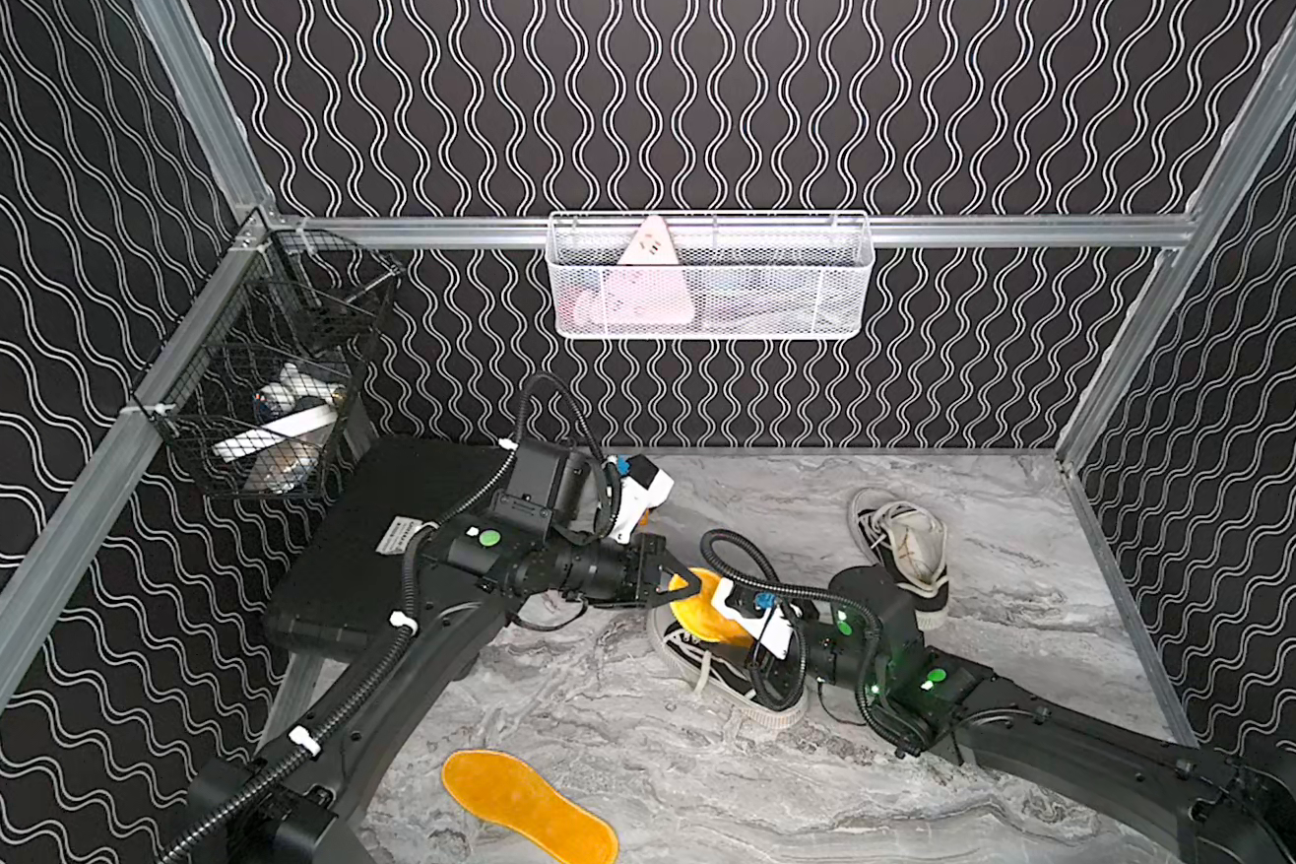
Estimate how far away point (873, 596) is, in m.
0.621
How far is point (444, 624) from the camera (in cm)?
50.6
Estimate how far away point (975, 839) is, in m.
0.844
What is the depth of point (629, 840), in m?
0.841
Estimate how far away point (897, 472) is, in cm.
120.6
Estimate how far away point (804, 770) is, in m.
0.891
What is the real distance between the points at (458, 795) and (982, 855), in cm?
60.7
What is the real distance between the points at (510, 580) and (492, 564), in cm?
1.8
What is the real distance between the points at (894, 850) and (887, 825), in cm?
2.8
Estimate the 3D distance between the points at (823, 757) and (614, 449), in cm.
62.4
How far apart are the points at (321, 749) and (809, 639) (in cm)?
42.0
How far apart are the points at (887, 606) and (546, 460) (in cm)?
30.7
